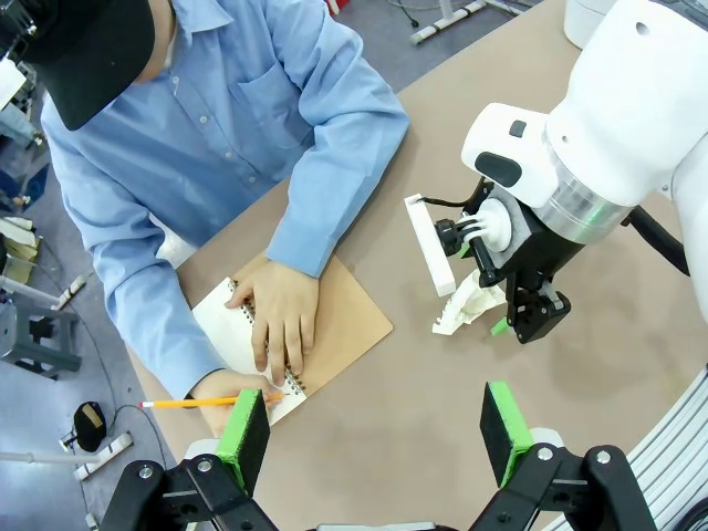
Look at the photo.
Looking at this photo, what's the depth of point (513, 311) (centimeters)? 34.8 centimetres
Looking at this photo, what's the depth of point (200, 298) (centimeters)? 57.8 centimetres
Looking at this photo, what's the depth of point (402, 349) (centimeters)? 47.4 centimetres
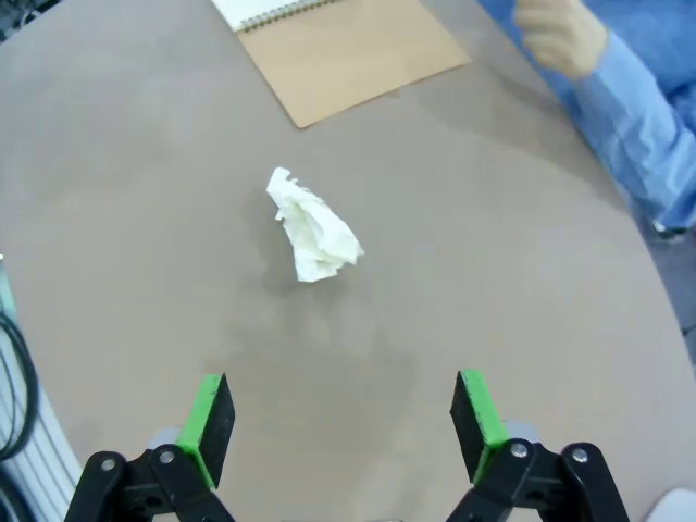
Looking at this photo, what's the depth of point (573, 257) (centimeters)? 33.9 centimetres
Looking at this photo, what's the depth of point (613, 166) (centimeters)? 34.4 centimetres
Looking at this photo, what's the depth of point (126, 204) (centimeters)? 29.9 centimetres
